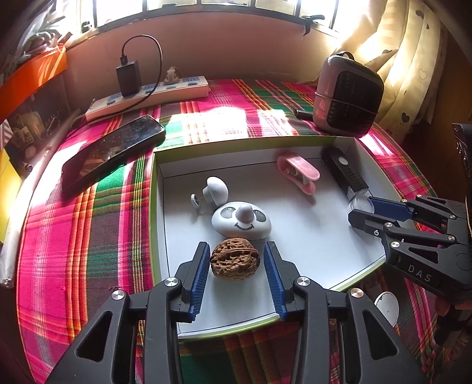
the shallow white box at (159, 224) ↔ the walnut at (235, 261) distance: 0.066 m
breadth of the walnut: 0.031 m
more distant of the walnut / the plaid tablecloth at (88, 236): The plaid tablecloth
